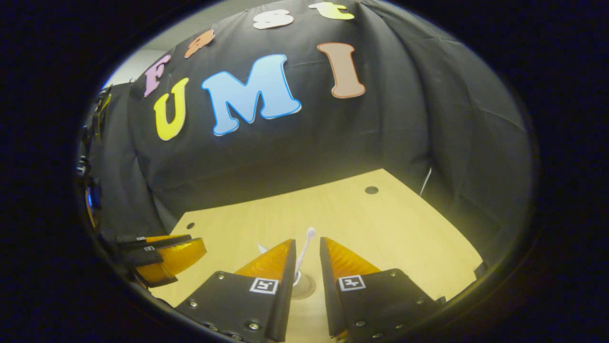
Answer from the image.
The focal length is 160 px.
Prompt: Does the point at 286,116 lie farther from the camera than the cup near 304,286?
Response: yes

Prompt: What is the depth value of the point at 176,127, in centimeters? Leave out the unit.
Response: 46.5

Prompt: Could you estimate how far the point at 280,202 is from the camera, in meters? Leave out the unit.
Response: 0.646

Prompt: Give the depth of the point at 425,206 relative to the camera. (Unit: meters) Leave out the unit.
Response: 0.381

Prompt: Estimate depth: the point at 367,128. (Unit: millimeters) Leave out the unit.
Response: 574

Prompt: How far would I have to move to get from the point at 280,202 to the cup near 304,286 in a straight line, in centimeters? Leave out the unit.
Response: 41.5

